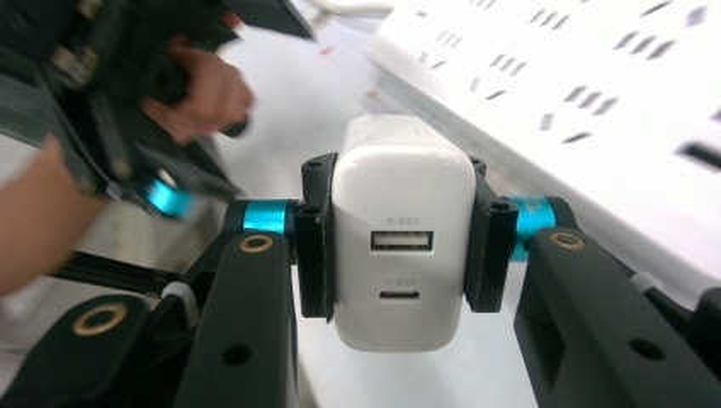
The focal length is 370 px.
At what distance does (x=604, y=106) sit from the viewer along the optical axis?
132 mm

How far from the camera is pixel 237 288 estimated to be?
0.063m

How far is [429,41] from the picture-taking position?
20.3 cm

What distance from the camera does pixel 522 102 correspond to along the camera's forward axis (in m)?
0.153

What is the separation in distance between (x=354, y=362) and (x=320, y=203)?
13.0cm

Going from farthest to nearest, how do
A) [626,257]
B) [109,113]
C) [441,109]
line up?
[441,109]
[109,113]
[626,257]

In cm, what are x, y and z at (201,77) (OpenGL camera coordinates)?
(-8.7, 6.9, -20.2)

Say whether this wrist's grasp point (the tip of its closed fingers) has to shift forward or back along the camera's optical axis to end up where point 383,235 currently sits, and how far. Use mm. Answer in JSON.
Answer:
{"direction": "back", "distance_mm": 22}

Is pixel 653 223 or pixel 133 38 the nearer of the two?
pixel 653 223

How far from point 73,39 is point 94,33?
0.011 m

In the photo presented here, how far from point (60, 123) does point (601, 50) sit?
8.96 inches

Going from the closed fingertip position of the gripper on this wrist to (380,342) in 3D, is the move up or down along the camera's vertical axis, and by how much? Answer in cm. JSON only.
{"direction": "down", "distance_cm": 3.1}

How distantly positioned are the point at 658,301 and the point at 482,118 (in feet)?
0.362

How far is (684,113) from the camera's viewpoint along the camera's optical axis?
0.116m

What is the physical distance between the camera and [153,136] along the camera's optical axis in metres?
0.163

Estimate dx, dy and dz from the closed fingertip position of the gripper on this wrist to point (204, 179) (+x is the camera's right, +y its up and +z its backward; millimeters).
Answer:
(-70, 16, -33)

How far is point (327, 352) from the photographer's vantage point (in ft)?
0.662

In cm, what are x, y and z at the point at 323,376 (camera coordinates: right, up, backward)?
(-1.9, -9.2, -19.7)

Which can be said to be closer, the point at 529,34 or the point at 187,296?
the point at 187,296

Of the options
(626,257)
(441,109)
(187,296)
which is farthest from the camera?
(441,109)

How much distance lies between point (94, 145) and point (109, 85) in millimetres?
28

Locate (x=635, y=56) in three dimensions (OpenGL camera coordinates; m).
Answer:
(0.099, 0.053, -0.132)

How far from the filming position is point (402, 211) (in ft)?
0.288

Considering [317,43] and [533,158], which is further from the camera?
[317,43]

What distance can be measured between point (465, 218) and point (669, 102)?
3.51 inches

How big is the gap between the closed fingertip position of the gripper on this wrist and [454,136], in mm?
110

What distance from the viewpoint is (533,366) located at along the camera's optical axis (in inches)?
2.96
